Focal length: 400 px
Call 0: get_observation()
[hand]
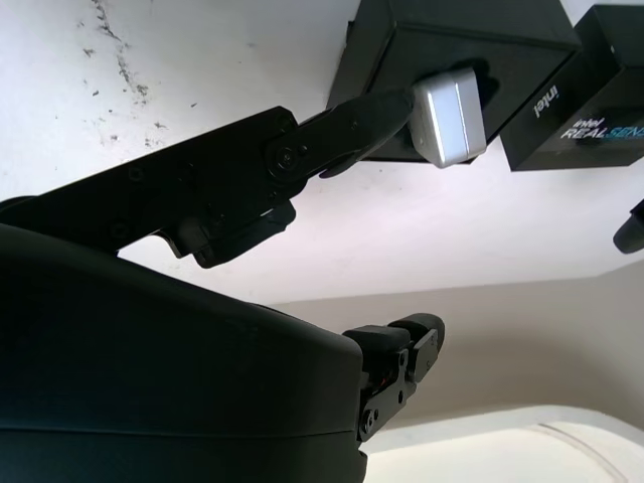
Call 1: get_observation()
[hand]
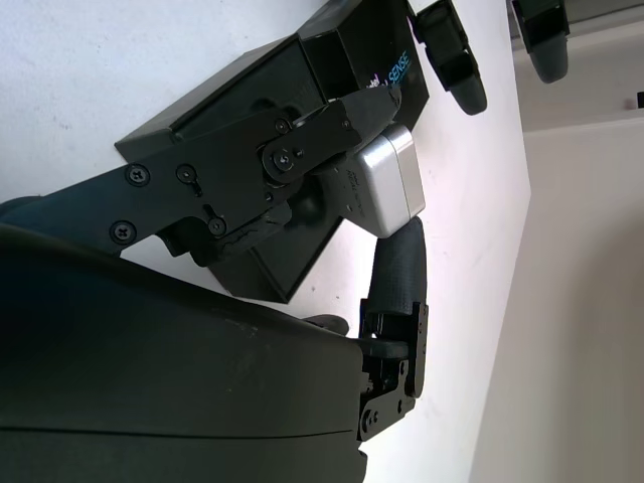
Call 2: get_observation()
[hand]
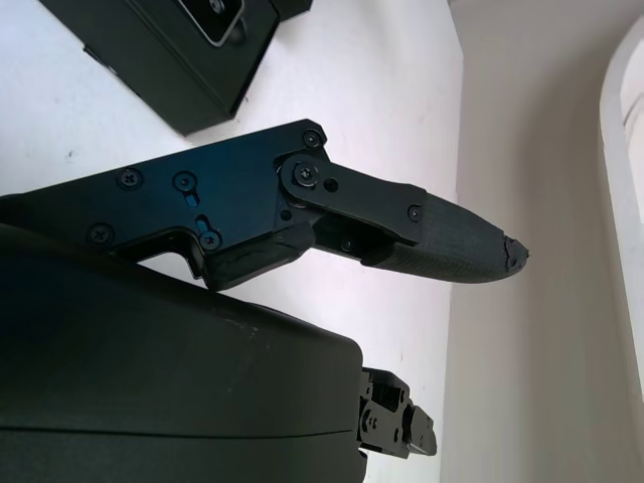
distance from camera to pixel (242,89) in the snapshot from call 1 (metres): 0.159
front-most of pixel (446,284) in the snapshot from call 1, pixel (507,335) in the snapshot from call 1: pixel (446,284) in the snapshot from call 1
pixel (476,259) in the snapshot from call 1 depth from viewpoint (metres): 0.561
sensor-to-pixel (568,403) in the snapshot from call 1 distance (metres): 0.576
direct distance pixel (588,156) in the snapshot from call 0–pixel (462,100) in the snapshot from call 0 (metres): 0.151
